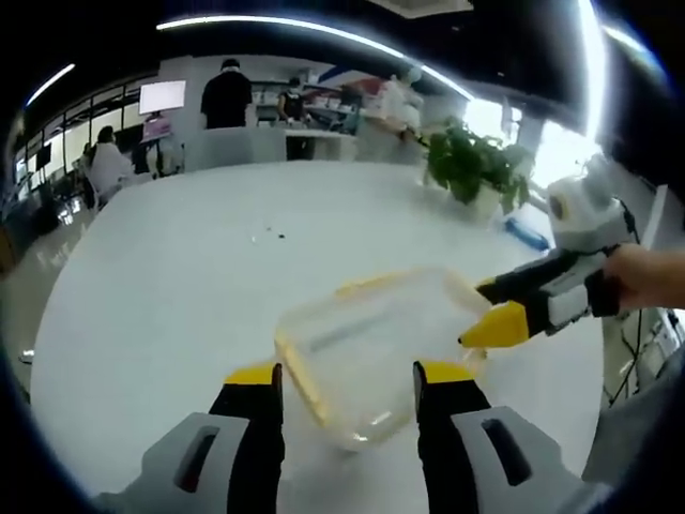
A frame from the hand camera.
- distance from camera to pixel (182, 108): 205.1 centimeters.
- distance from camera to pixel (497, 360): 20.9 centimeters.
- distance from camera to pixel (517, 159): 51.5 centimeters.
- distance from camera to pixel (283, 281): 27.8 centimeters.
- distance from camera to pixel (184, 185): 54.2 centimeters.
